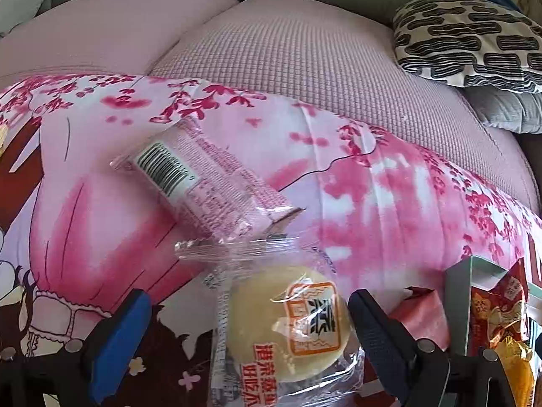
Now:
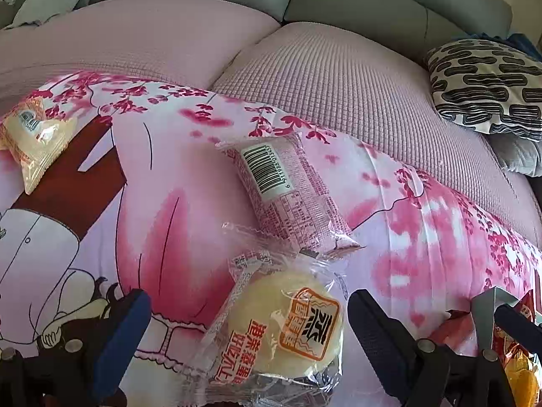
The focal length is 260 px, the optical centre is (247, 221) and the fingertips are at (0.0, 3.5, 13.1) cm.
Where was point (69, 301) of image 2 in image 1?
out of view
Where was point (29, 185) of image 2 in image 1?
out of view
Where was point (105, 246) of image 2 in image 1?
[22, 237]
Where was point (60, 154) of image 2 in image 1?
out of view
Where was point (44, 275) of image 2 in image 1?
out of view
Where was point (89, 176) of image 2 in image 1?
[16, 176]
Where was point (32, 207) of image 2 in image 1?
out of view
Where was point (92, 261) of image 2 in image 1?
[12, 252]
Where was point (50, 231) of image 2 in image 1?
out of view
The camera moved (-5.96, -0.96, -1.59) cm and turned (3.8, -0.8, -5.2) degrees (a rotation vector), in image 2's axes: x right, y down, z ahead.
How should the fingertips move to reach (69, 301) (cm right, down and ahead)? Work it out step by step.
Same point in image 1: out of view, so can't triangulate
Depth ≈ 11.9 cm
Right of the camera ≈ -10.3 cm
Down from the camera ≈ 4.6 cm
From the fingertips = (right, down, depth) - fingertips = (-10.3, 4.6, 11.9) - (0.0, 3.5, 13.1) = (-10.3, 1.1, -1.2) cm
Is that point where the fingertips would close? no
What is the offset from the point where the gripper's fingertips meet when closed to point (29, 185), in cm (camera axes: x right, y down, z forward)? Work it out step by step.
Same point in image 1: out of view, so can't triangulate
Depth ≈ 13.6 cm
Right of the camera ≈ -15.7 cm
Down from the camera ≈ -2.6 cm
From the fingertips = (right, down, depth) - fingertips = (-15.7, -2.6, 13.6) - (0.0, 3.5, 13.1) = (-15.7, -6.1, 0.5) cm
Is that point where the fingertips would close? no
